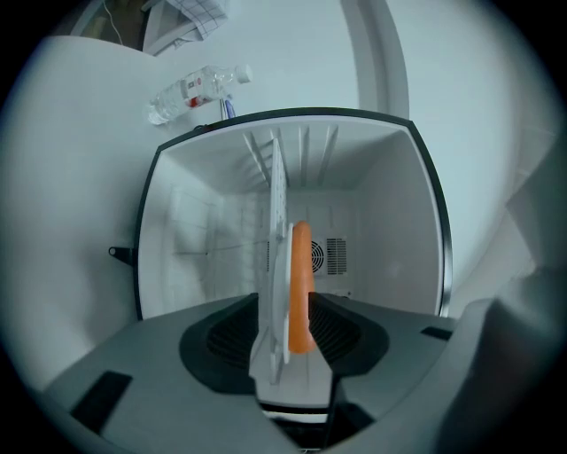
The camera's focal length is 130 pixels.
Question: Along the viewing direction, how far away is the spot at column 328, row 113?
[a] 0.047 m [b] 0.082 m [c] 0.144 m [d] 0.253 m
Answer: c

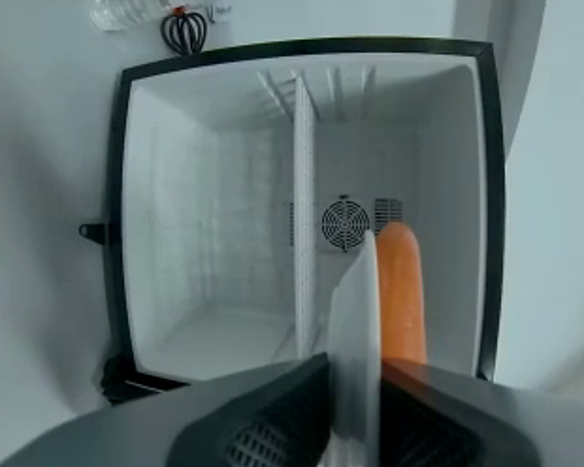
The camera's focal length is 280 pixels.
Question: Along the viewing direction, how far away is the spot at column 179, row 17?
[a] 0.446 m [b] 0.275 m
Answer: a

